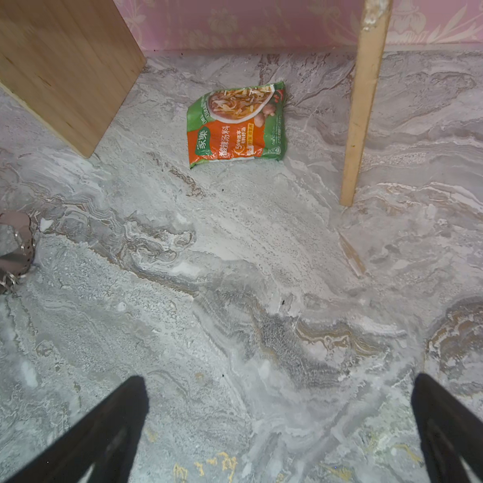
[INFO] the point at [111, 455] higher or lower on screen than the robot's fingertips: Lower.
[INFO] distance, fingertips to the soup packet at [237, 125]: 333 millimeters.
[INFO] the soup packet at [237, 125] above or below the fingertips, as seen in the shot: Above.
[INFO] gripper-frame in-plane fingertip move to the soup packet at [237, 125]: 48 millimeters to the left, 47 millimeters up.
